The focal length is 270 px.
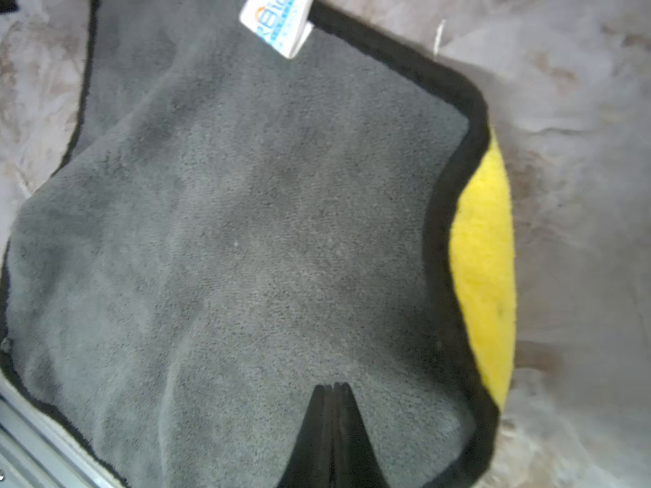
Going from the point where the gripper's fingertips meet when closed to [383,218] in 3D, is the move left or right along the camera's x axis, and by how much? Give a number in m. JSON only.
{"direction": "right", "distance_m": 0.021}

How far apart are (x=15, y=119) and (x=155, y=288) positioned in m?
0.166

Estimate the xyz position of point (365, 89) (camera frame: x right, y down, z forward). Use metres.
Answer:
(0.017, -0.060, 0.112)

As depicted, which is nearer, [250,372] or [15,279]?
[250,372]

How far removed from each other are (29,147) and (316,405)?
0.854 ft

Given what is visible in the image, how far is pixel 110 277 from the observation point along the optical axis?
0.581 ft

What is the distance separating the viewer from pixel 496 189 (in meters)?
0.092

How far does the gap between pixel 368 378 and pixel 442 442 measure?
38 millimetres

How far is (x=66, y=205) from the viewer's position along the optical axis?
17.4cm

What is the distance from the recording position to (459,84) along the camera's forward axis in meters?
0.099

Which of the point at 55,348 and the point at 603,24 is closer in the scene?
the point at 603,24

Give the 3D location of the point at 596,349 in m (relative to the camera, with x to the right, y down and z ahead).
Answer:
(0.098, 0.035, 0.096)

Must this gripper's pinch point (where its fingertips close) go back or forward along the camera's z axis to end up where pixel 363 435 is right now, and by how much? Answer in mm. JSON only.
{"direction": "back", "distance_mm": 24}

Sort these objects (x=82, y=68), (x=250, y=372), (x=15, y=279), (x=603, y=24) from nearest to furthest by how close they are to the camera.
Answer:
(x=603, y=24), (x=250, y=372), (x=82, y=68), (x=15, y=279)

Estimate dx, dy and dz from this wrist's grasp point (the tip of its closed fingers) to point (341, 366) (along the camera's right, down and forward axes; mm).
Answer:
(4, 4, 34)

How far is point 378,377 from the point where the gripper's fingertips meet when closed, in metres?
0.036

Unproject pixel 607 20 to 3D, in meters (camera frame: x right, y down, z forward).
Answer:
(0.091, -0.067, 0.085)

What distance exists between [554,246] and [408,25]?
0.095 meters

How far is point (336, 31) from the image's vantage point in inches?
4.45

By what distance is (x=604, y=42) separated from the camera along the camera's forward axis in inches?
3.38

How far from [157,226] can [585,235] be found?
0.197 metres

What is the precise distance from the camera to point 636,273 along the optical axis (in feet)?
0.293

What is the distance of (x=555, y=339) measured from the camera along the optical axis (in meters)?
0.100

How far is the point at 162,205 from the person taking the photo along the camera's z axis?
0.156m

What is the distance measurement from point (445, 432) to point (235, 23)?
0.196 metres

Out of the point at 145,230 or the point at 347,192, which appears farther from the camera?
the point at 145,230

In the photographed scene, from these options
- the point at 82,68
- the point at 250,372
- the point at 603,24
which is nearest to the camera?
the point at 603,24
